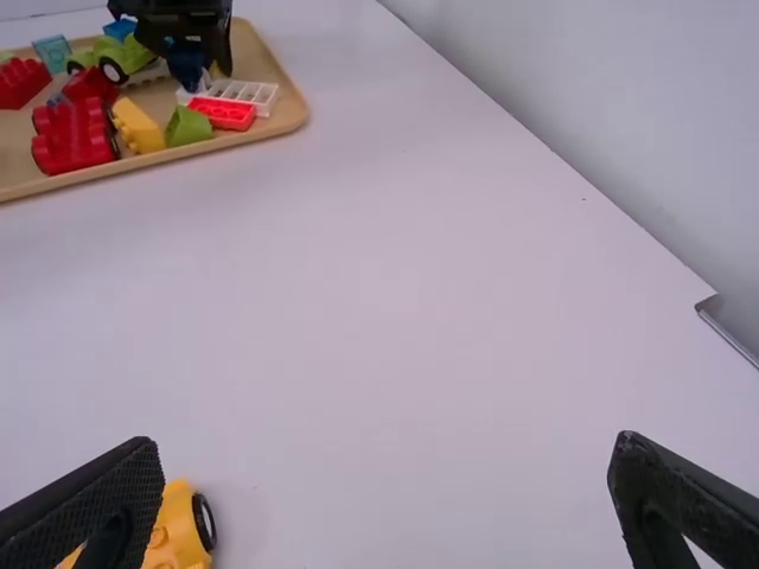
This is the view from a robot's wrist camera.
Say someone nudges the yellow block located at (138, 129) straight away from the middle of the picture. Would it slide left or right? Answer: Left.
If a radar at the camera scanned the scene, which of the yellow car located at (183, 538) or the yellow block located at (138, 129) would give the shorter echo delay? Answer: The yellow car.
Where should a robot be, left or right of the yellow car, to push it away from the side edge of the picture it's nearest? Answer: Left.
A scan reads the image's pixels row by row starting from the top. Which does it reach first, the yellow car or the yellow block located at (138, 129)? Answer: The yellow block.
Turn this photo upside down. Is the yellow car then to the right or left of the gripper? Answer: Right.
